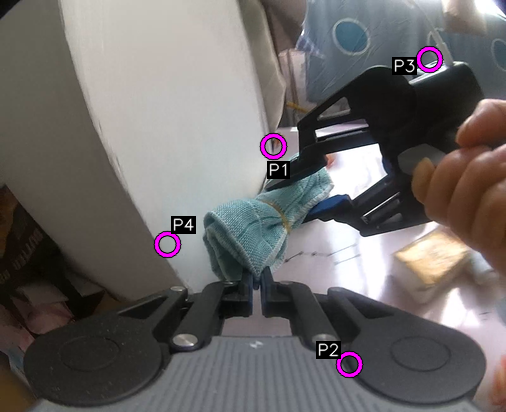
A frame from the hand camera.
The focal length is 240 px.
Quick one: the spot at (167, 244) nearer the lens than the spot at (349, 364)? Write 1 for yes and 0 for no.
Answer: 0
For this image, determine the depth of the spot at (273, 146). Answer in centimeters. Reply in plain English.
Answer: In this image, the depth of the spot at (273, 146) is roughly 45.4 cm.
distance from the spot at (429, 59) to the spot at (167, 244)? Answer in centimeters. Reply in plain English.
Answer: A straight line from the spot at (429, 59) to the spot at (167, 244) would be 152.1 cm long.
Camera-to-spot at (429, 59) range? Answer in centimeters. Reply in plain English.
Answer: From where the picture was taken, the spot at (429, 59) is about 82.6 cm away.
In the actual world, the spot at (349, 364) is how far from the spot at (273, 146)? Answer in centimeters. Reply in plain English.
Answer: In the real scene, the spot at (349, 364) and the spot at (273, 146) are separated by 44.2 cm, point to point.
